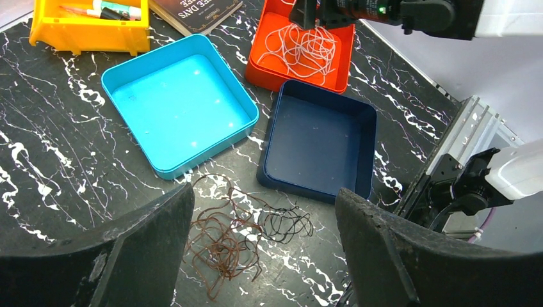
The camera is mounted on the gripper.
> distance from camera to the table at pixel x=64, y=160 (cm)? Digits only.
41.2
> Guess how far pixel x=37, y=244 is from the lens. (Unit: cm) Digits only.
37.5
> I wonder if pixel x=16, y=151 is further away from the camera than pixel x=310, y=55. Yes or no?
no
> What's the depth to pixel x=398, y=136 (cm)? Digits only.
56.8
> The table at pixel x=64, y=160 is how far from pixel x=18, y=228 (cm)? Digits only.
10.6
> Does pixel x=127, y=91 appear closer to the camera than pixel x=495, y=229 in this picture? Yes or no?
yes
> Please tell me the depth of pixel x=18, y=228 as seen from the camera. (Unit: cm) Digits only.
37.5
